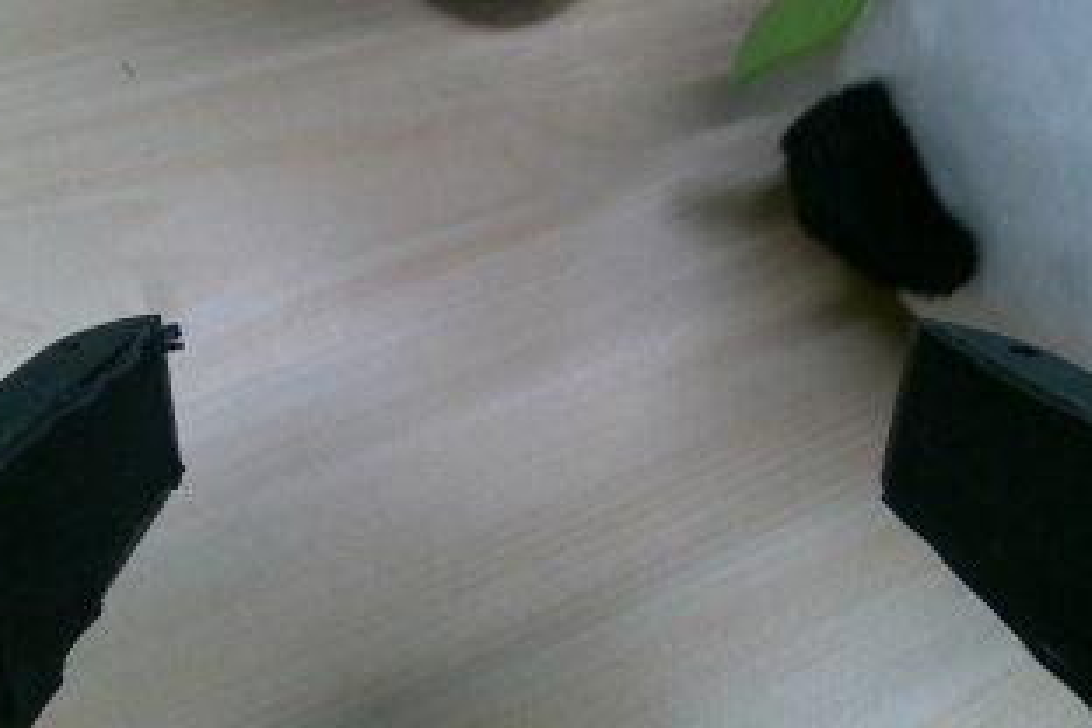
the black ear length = 1.5 in
